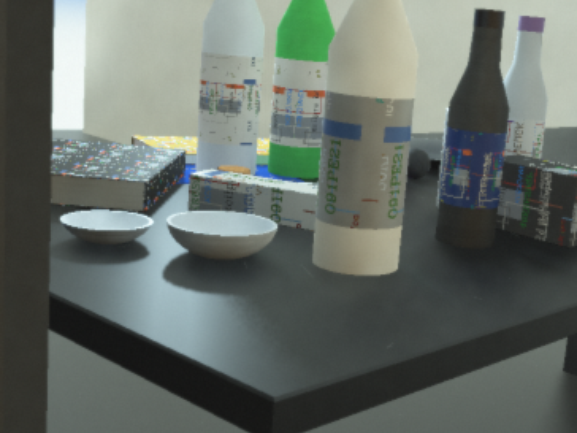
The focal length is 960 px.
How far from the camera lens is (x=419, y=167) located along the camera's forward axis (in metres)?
1.303

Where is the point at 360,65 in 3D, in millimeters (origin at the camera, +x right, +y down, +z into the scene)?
(58, -122, 780)

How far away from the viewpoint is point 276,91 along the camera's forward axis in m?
1.252

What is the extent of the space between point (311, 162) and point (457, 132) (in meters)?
0.356

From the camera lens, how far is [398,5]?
79.1cm

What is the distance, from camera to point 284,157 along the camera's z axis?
125.5cm

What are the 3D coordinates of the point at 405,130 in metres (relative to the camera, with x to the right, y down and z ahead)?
(0.098, -0.072, 0.803)

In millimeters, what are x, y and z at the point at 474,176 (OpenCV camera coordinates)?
(181, -39, 925)

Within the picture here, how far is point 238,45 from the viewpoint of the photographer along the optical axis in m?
1.192

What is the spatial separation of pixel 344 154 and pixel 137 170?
0.320 m

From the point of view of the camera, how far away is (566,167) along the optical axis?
1014 millimetres

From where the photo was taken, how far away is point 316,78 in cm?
123.3

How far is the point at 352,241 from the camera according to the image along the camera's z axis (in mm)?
809

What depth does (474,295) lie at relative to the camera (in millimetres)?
775
